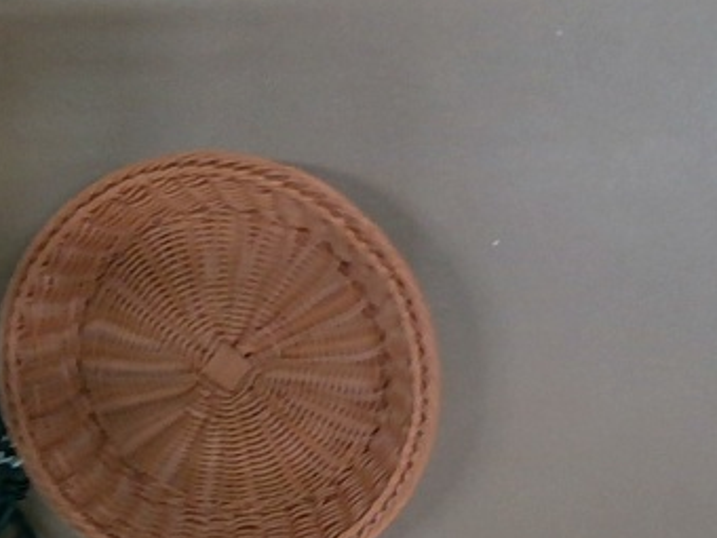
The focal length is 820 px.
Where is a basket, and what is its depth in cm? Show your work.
Pixel: (220, 357)
Edges: (59, 212), (380, 533)
Apparent size = √((380 - 59)² + (533 - 212)²) = 454 px
Actual size ≈ 29.1 cm
Depth = focal length × actual size / apparent size = 820 × 29.1 / 454 = 52.6 cm
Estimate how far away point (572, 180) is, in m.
0.54
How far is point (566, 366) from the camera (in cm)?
56.4
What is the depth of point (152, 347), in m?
0.57
